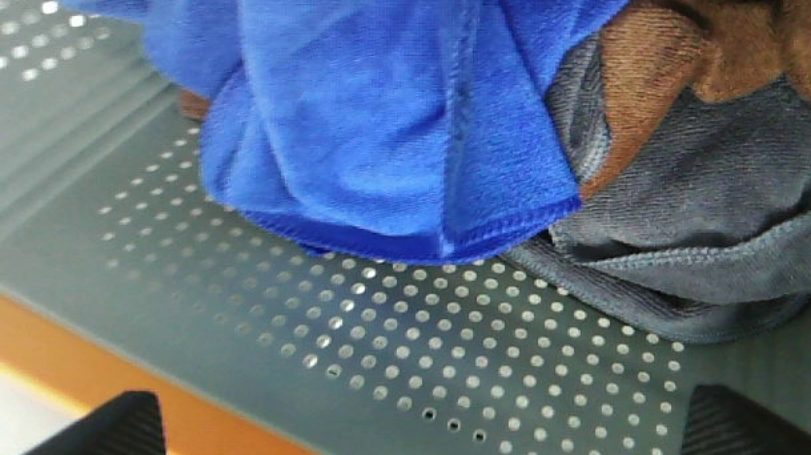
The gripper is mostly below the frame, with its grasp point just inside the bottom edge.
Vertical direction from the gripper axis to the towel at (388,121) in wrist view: up
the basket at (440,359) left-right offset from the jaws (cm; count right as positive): 0.9
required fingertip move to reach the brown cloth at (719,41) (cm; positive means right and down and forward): 9.5, -6.4, 11.6
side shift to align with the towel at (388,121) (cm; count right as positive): -1.2
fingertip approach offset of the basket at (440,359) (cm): 13.2
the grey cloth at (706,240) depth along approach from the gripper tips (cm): 11.6
